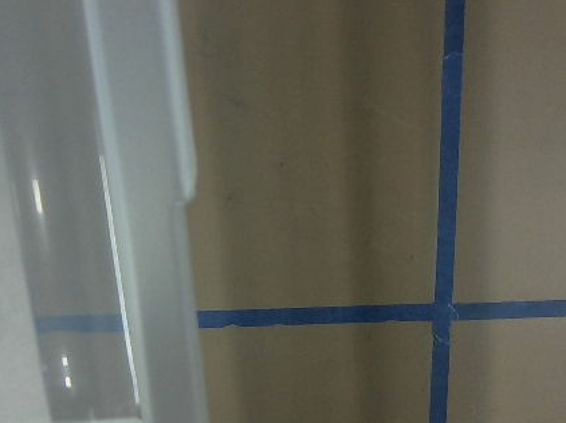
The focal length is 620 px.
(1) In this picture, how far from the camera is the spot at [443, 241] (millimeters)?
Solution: Approx. 331 millimeters
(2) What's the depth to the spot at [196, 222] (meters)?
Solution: Approx. 0.323 meters
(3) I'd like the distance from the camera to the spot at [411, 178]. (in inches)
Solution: Approx. 12.7 inches
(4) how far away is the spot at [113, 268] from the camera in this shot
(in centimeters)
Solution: Approx. 32.5 centimeters
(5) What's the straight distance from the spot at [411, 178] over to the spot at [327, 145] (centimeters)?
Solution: Approx. 4.7 centimeters
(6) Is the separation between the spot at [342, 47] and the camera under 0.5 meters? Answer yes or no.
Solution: Yes
